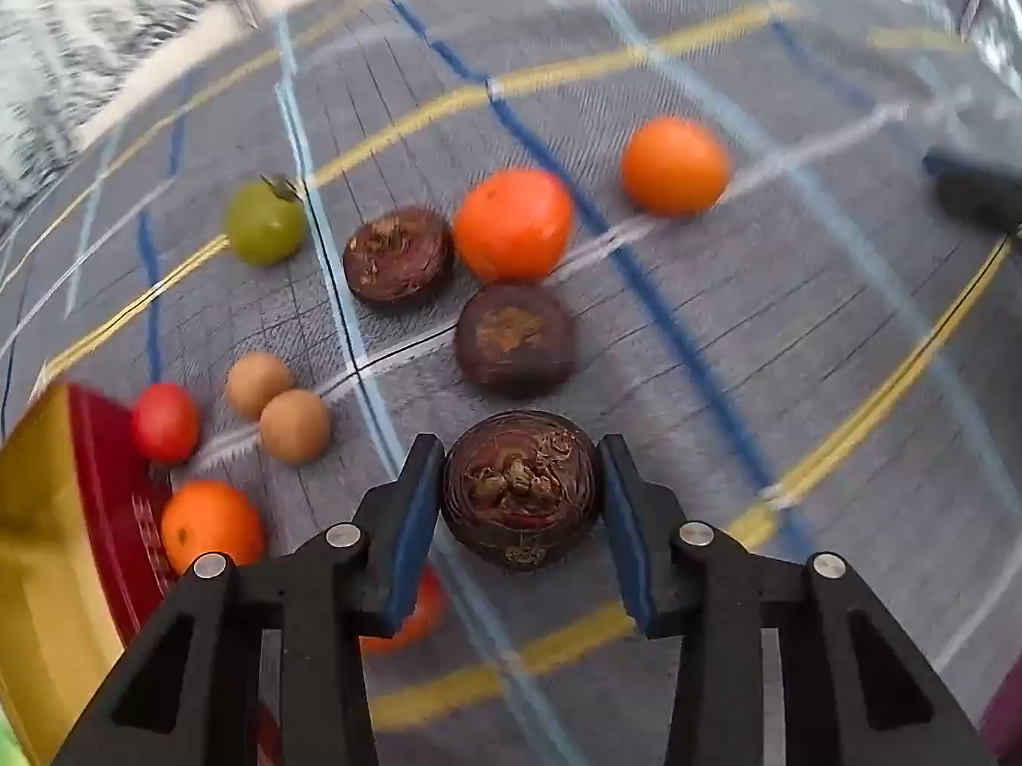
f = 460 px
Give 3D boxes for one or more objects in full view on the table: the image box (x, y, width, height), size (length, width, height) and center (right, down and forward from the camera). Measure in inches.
- small brown longan: [259, 389, 72, 76], [0.9, 0.8, 0.8], [-2.6, 0.7, 5.5] in
- red cherry tomato: [132, 383, 68, 81], [1.2, 0.9, 0.9], [-5.1, 0.8, 5.5] in
- small brown longan: [225, 351, 69, 69], [0.9, 0.7, 0.8], [-3.4, 0.2, 5.7] in
- orange fruit: [620, 117, 111, 100], [1.5, 1.4, 1.2], [2.5, -3.0, 6.1] in

